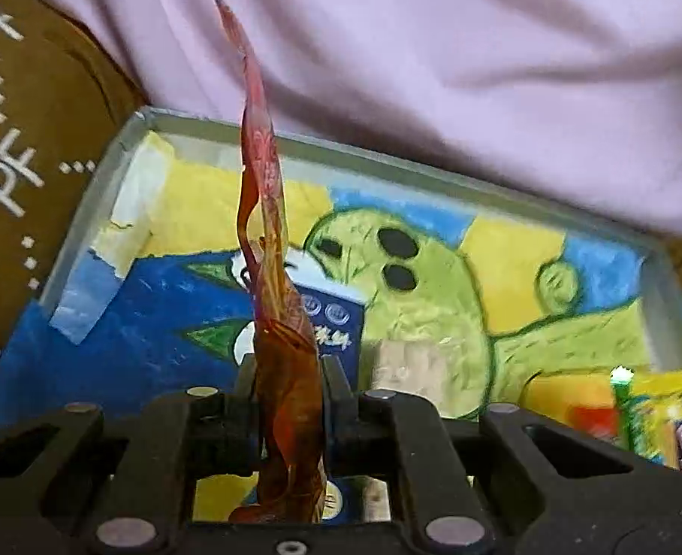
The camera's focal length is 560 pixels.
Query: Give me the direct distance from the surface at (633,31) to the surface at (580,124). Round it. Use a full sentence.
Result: The straight-line distance between the surface at (633,31) and the surface at (580,124) is 8 centimetres.
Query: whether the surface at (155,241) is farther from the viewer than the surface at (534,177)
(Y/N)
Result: N
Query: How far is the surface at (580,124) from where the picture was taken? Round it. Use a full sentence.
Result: Looking through the camera, the surface at (580,124) is about 35 centimetres away.
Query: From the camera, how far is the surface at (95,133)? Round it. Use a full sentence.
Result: From where the picture was taken, the surface at (95,133) is about 25 centimetres away.
